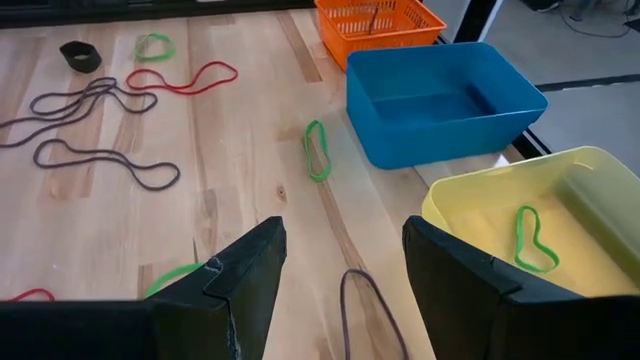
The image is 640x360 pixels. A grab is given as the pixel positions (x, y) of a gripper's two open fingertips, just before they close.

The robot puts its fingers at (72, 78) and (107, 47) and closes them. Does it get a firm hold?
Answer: Yes

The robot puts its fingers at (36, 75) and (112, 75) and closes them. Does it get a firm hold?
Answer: No

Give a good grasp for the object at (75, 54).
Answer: [[46, 61], [118, 60]]

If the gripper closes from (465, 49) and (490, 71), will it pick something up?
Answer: No

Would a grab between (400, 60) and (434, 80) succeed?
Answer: Yes

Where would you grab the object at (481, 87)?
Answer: [[338, 115], [380, 111]]

